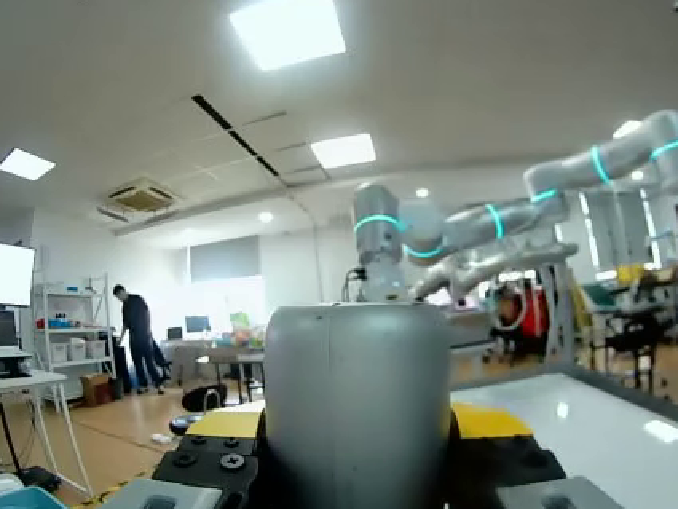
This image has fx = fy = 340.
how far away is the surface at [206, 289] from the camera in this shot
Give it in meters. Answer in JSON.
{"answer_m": 5.15}
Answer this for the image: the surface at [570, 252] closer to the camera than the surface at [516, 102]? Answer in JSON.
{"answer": true}
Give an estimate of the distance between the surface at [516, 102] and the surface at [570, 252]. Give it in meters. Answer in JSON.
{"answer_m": 1.64}
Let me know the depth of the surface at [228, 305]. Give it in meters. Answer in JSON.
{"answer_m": 5.05}
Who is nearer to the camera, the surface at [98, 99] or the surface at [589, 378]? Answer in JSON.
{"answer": "surface at [589, 378]"}
